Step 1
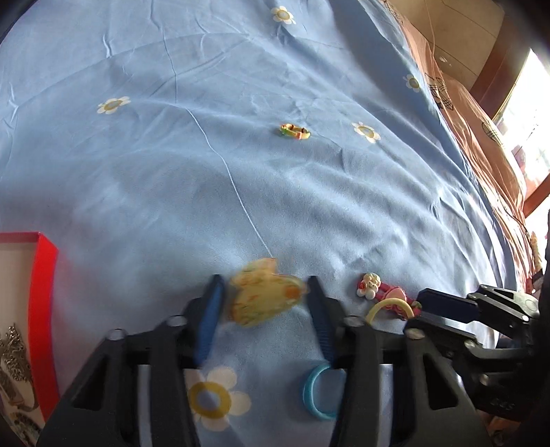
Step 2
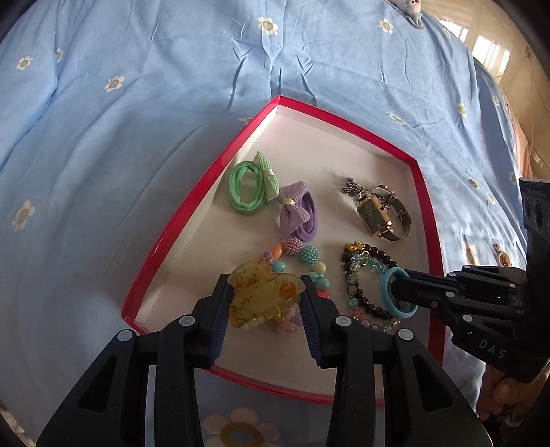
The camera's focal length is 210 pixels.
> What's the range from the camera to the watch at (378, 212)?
170 millimeters.
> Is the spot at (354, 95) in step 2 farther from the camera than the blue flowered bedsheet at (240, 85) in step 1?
Yes.
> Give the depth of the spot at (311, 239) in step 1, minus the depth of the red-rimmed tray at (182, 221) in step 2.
24 millimeters.
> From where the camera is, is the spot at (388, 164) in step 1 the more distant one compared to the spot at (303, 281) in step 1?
Yes.
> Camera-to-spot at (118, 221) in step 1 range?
120 millimeters.
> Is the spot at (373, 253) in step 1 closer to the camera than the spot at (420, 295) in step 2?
No.
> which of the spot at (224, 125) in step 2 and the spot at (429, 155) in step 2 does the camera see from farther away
The spot at (429, 155) in step 2.
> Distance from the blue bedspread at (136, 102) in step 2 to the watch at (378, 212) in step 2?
365 millimeters.
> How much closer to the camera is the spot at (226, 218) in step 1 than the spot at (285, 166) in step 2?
62 millimeters.
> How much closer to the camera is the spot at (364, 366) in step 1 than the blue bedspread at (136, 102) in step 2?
194 millimeters.
